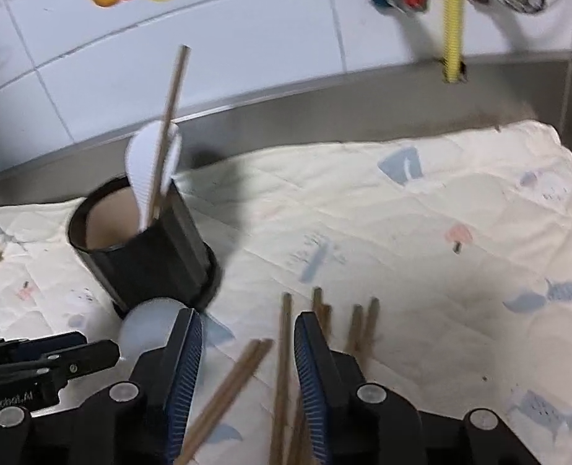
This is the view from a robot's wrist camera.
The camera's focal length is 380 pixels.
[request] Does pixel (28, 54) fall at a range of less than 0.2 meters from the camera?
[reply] no
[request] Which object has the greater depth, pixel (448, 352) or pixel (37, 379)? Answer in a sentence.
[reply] The more distant is pixel (448, 352).
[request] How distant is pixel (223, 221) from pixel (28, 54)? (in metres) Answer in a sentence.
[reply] That's roughly 0.301 meters.
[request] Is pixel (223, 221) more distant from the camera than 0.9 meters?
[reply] no
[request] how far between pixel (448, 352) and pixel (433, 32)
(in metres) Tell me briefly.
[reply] About 0.319 meters apart.
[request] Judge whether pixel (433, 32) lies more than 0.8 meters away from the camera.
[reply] no
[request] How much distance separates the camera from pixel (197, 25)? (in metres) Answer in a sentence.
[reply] I'd say 0.330 meters.
